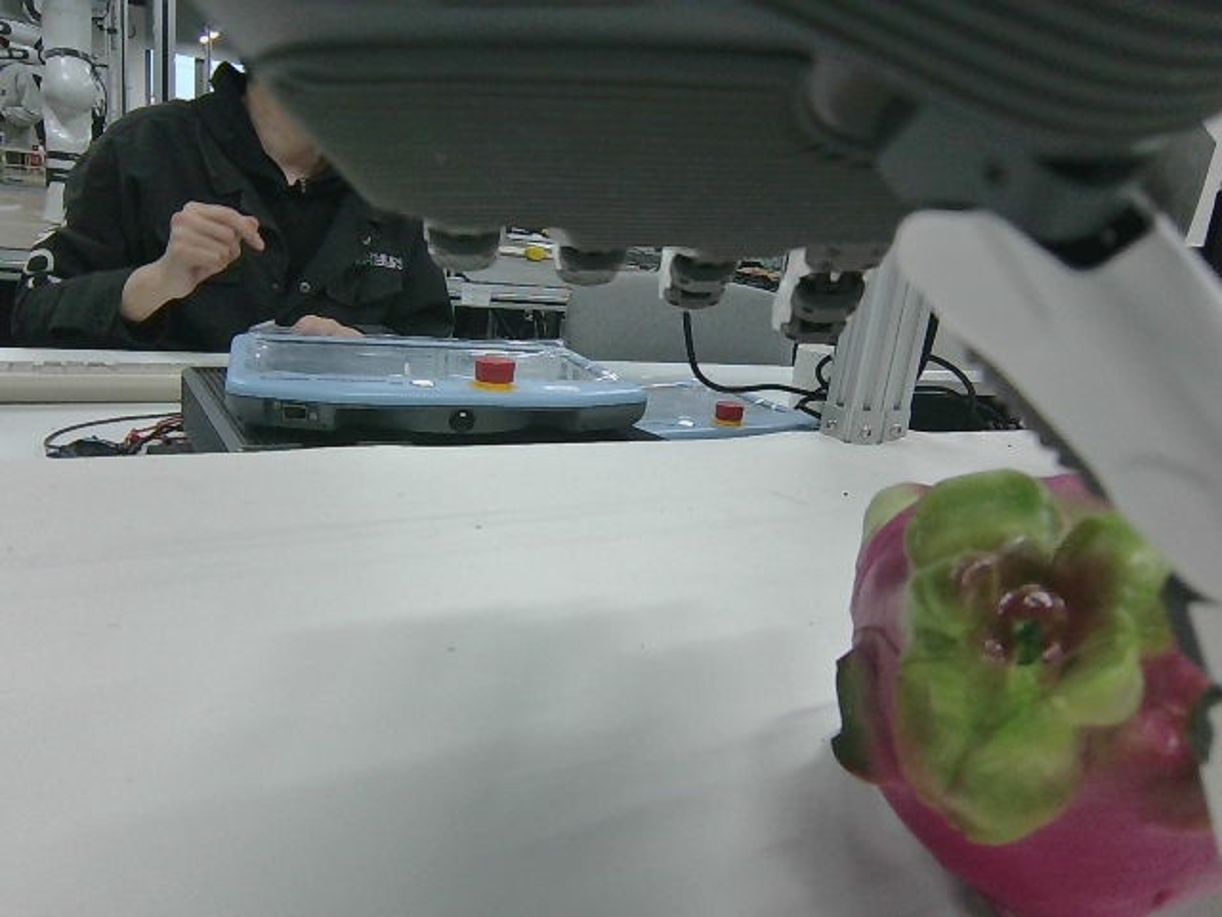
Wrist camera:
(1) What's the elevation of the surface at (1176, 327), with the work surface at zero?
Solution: It's 15.2cm up.
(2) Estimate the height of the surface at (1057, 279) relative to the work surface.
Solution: Its height is 15.4cm.
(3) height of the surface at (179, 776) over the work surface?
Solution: It's 0.0cm up.
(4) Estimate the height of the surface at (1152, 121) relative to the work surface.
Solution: It's 16.7cm up.
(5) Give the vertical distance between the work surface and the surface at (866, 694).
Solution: It's 5.8cm up.
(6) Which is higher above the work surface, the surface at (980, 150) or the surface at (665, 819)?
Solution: It's the surface at (980, 150).
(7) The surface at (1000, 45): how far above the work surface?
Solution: Its height is 17.1cm.
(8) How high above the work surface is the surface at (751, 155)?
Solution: Its height is 16.2cm.
